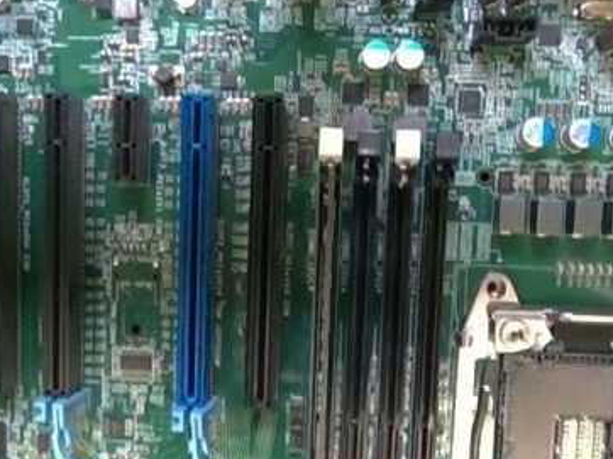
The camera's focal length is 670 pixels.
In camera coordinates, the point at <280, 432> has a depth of 20.2 centimetres.
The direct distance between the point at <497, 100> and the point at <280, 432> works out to 11.8 centimetres.
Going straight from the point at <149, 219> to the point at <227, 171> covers 2.8 centimetres.
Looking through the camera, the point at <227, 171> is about 20.0 centimetres away.
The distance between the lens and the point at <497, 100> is 19.8 centimetres.
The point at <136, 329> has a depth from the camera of 20.2 centimetres.
